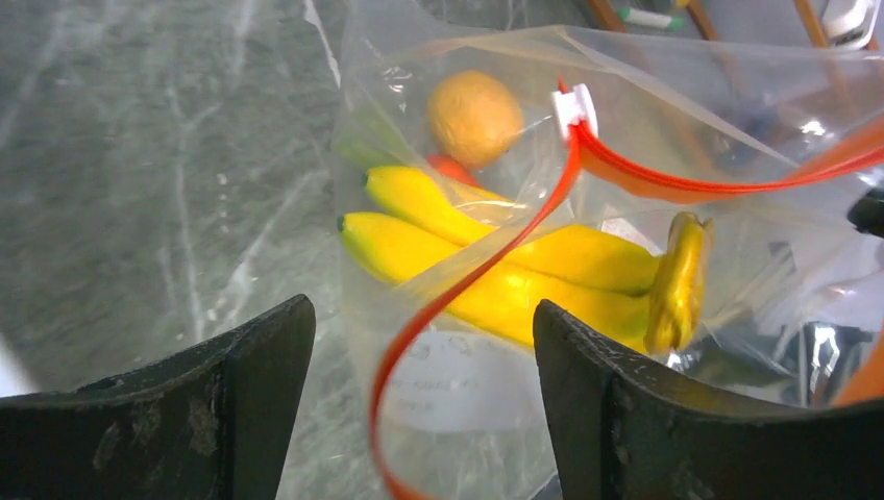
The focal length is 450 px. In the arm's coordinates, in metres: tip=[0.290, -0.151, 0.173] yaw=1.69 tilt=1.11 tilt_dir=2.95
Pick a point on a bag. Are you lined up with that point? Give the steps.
Bag: pixel (421, 68)
Going straight down, the gripper lands at: (293, 308)
Error right in the picture: about 0.087 m
Error up in the picture: about 0.190 m
Picture right, in the arm's axes = (cos(yaw), sin(yaw)) = (cos(1.69), sin(1.69)) = (-0.119, 0.993)
Picture up, in the arm's axes = (-sin(yaw), cos(yaw)) = (-0.993, -0.119)
Move = error right * picture right + error up * picture up = 0.087 * (-0.119, 0.993) + 0.190 * (-0.993, -0.119) = (-0.199, 0.064) m
New position = tip + move = (0.290, -0.151) + (-0.199, 0.064) = (0.091, -0.087) m
Distance to move = sqrt((-0.199)^2 + 0.064^2) = 0.209 m
Lined up (within 0.02 m)? 0.209 >= 0.02, so no
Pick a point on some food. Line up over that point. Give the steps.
Food: pixel (394, 249)
Going straight down, the gripper lands at: (293, 308)
Error right in the picture: about 0.023 m
Error up in the picture: about 0.029 m
Picture right, in the arm's axes = (cos(yaw), sin(yaw)) = (cos(1.69), sin(1.69)) = (-0.119, 0.993)
Picture up, in the arm's axes = (-sin(yaw), cos(yaw)) = (-0.993, -0.119)
Move = error right * picture right + error up * picture up = 0.023 * (-0.119, 0.993) + 0.029 * (-0.993, -0.119) = (-0.032, 0.019) m
New position = tip + move = (0.290, -0.151) + (-0.032, 0.019) = (0.258, -0.132) m
Distance to move = sqrt((-0.032)^2 + 0.019^2) = 0.037 m
Already lined up (within 0.02 m)? 0.037 >= 0.02, so no
